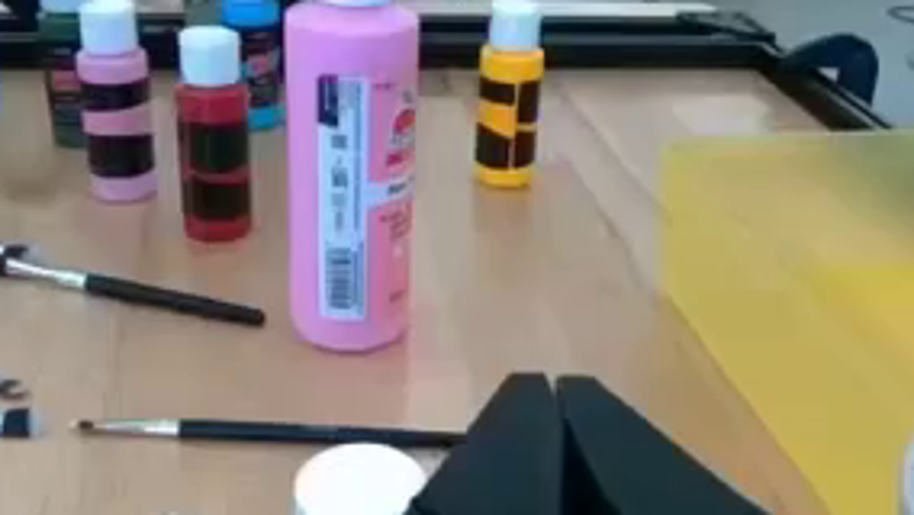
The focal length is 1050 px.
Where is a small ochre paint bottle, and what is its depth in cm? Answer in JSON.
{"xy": [513, 59], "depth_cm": 54.5}
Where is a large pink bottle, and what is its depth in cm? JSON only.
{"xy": [349, 27], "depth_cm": 36.7}
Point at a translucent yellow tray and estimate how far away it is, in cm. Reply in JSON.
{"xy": [912, 278], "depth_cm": 50.8}
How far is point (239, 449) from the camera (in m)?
0.368
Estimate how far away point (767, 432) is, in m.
0.395
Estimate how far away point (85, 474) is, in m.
0.352
